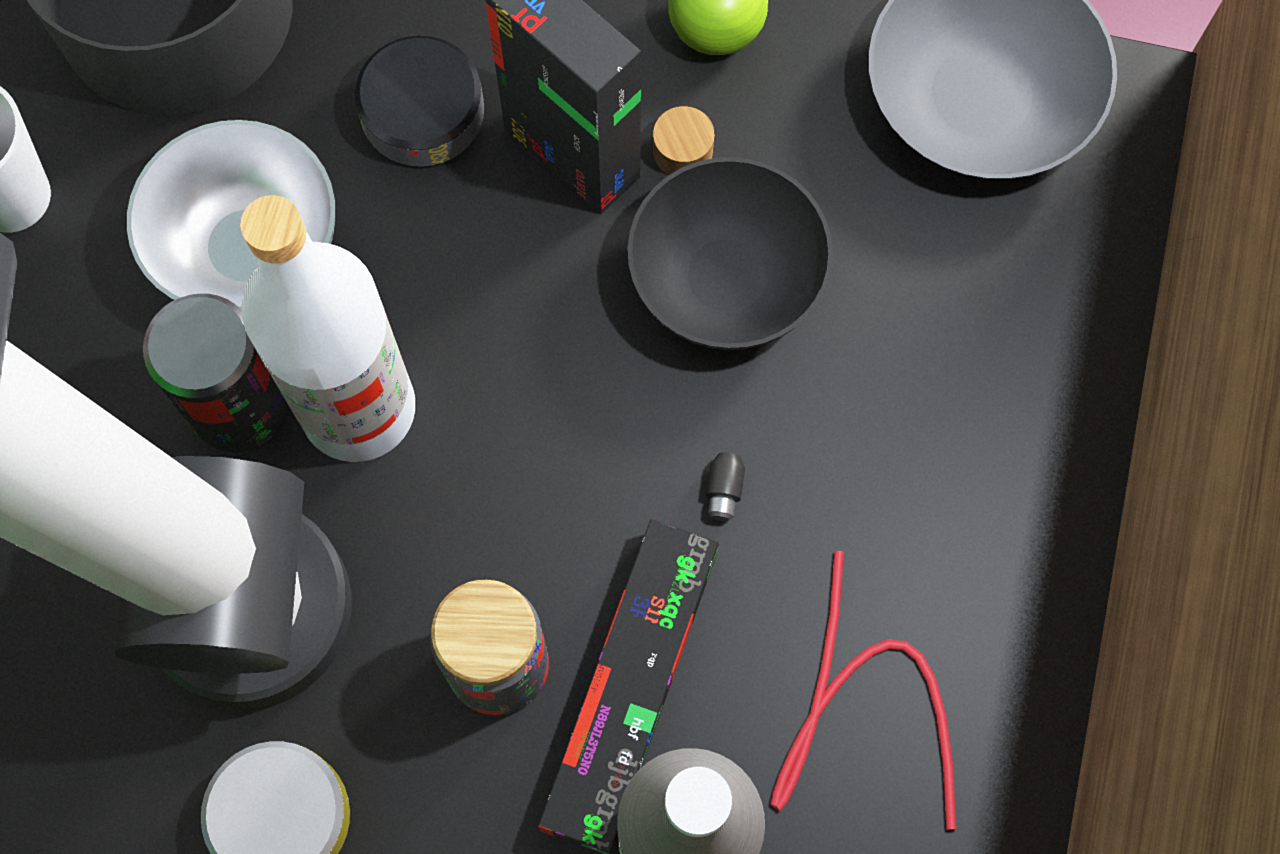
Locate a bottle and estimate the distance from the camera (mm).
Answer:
(324,336), 1004 mm

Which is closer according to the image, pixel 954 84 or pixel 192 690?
pixel 192 690

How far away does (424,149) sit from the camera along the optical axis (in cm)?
123.0

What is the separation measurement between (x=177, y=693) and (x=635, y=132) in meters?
0.458

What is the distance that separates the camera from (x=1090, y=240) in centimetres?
124.5

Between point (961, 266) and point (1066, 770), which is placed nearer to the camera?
point (1066, 770)

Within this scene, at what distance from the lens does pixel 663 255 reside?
1.228 m

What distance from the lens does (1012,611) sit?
3.838 feet

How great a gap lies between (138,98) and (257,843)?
1.663 feet

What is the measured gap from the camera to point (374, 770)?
1.139 meters

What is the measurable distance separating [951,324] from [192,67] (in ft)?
1.738

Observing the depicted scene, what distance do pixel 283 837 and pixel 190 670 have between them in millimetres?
114

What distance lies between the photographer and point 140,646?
1.008m

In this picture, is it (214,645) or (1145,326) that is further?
(1145,326)

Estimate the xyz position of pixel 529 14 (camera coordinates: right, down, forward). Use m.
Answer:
(-0.066, -0.245, 1.094)

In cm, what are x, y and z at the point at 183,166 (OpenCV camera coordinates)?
(-30.3, -17.3, 122.2)

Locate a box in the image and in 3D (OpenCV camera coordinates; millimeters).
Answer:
(570, 92), at (-42, -202, 1113)

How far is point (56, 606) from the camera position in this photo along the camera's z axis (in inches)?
46.03

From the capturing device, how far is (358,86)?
124.0 cm
